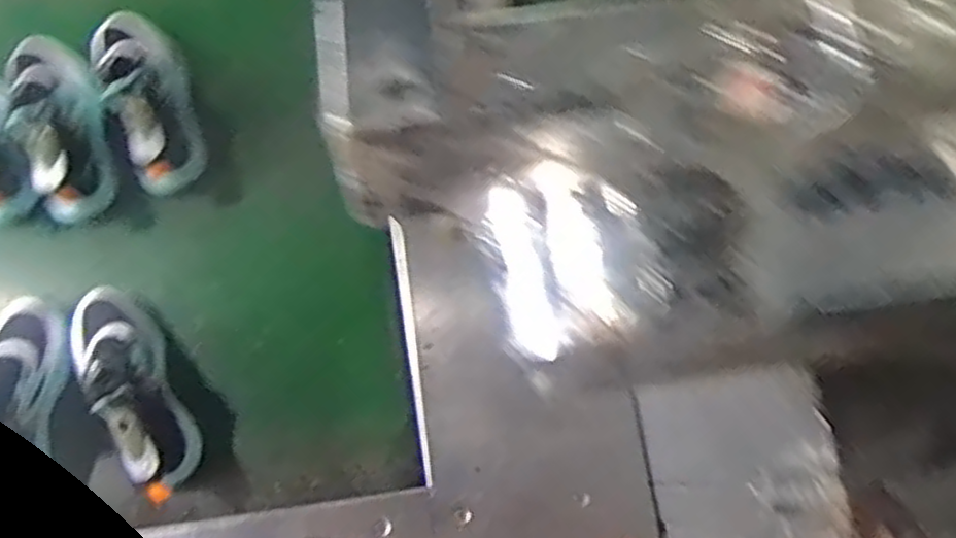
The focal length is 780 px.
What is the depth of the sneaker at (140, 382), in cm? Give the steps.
Edges: (90, 289), (169, 497)
Physical size across the line of sight ≈ 23.7 cm
Size in pixels = √((169 - 90)² + (497 - 289)²) = 222 px
Distance from the camera = focal length · physical size / size in pixels = 780 · 23.7 / 222 = 83.3 cm
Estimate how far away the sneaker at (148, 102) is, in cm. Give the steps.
Edges: (121, 10), (175, 193)
Physical size across the line of sight ≈ 22.7 cm
Size in pixels = √((175 - 121)² + (193 - 10)²) = 191 px
Distance from the camera = focal length · physical size / size in pixels = 780 · 22.7 / 191 = 92.7 cm
